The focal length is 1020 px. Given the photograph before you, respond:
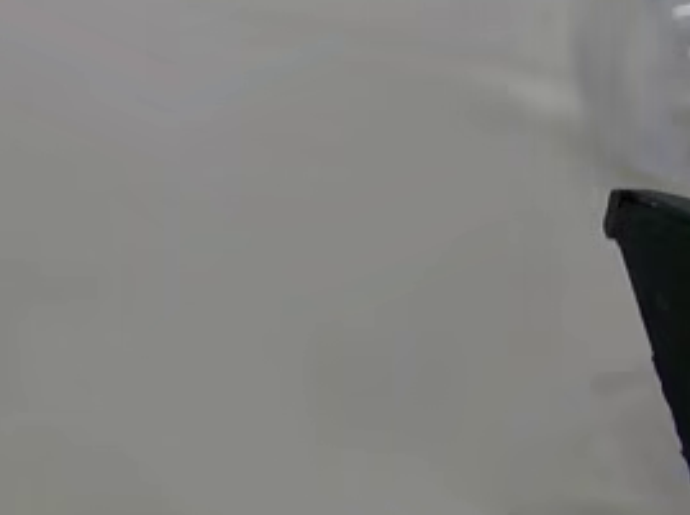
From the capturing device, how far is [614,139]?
27.8 cm

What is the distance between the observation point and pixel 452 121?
0.29 meters

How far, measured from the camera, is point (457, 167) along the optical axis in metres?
0.28

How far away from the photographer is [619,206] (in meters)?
0.11

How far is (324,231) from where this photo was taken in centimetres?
26.4

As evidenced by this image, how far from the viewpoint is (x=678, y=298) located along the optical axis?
9.8 cm

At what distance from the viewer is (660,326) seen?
0.333 ft

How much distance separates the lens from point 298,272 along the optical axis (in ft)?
0.84

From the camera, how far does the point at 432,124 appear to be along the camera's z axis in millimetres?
289
